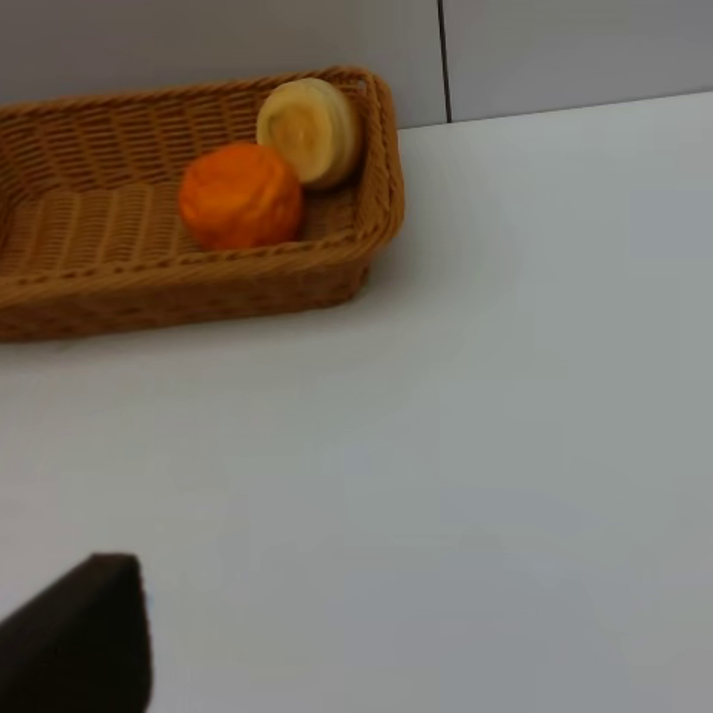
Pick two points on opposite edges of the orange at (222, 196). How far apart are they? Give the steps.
Physical size ≈ 7.3 cm
Opposite edges: (178, 196), (302, 196)
Size in pixels = 302 - 178 = 124 px
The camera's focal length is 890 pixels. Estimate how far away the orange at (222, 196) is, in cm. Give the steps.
Depth = focal length * physical size / size in pixels = 890 * 7.3 / 124 = 52.4 cm
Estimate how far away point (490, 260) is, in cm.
57.0
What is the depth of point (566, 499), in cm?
43.7
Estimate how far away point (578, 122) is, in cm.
67.4
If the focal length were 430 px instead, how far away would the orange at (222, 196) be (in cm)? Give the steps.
Depth = focal length * physical size / size in pixels = 430 * 7.3 / 124 = 25.3 cm
